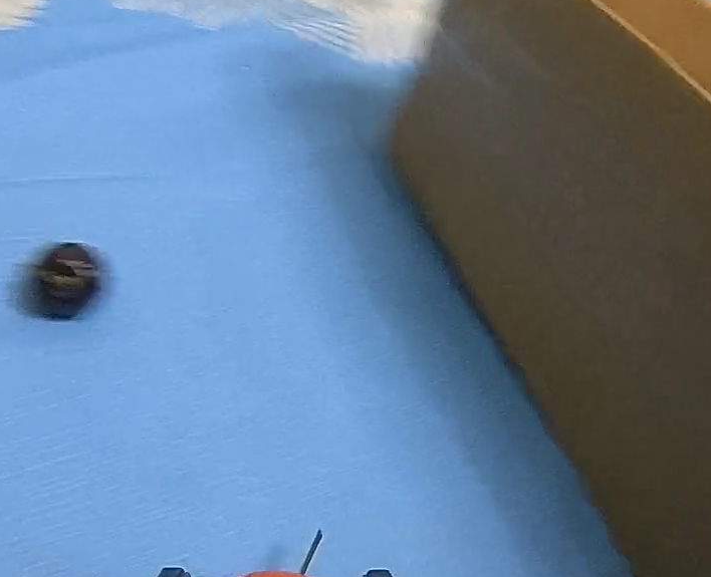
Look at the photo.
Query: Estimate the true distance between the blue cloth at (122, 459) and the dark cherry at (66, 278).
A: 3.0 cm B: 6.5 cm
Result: B
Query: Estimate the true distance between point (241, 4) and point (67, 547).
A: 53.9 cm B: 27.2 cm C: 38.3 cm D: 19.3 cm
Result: C
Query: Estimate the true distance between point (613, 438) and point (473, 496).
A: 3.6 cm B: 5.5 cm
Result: B
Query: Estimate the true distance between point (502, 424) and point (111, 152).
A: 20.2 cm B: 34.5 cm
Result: A
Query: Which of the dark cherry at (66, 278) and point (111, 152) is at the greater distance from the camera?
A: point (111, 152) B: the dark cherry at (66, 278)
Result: A
